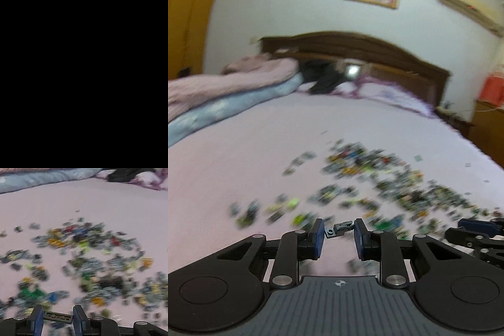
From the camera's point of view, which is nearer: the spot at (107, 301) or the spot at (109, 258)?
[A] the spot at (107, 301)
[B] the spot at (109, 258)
[A]
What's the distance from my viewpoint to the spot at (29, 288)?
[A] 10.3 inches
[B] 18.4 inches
[A]
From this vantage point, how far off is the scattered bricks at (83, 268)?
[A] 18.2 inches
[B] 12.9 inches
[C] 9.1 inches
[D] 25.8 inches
[B]
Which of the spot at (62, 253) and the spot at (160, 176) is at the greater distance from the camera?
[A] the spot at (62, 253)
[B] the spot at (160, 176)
[B]
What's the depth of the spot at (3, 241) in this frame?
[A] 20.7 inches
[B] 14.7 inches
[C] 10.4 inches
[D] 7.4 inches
[B]
